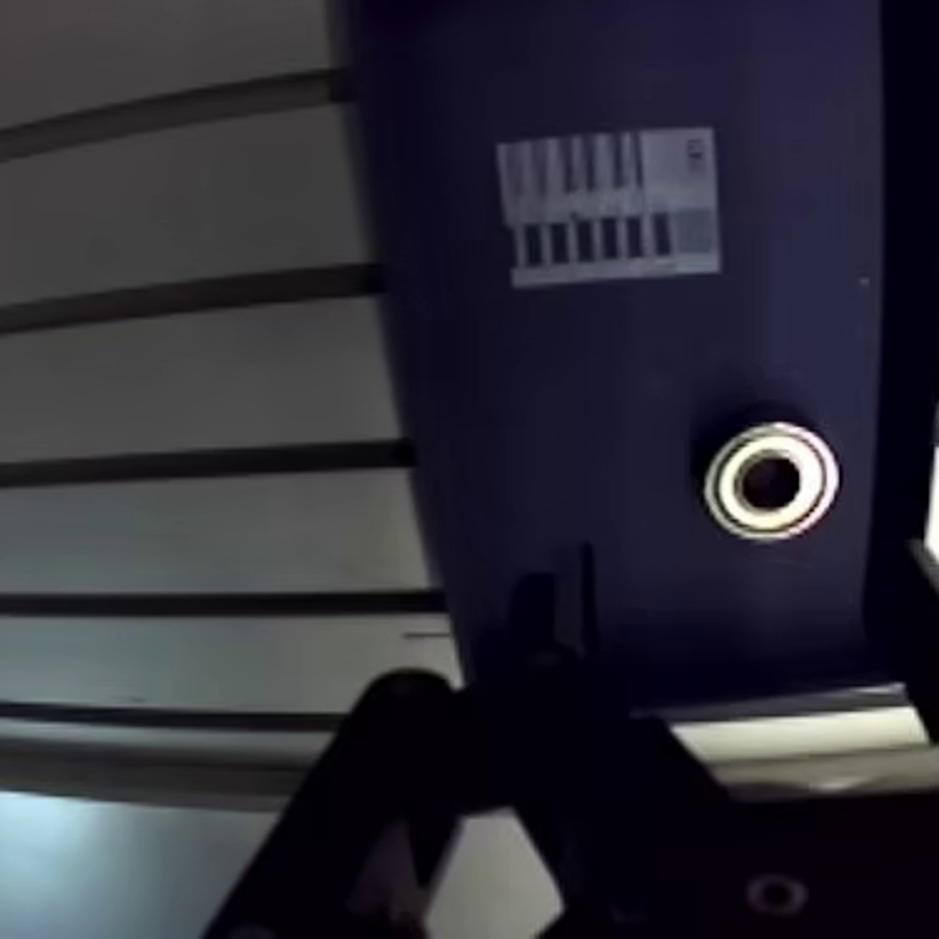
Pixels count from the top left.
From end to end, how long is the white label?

51mm.

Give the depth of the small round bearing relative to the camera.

252mm.

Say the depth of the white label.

219mm.

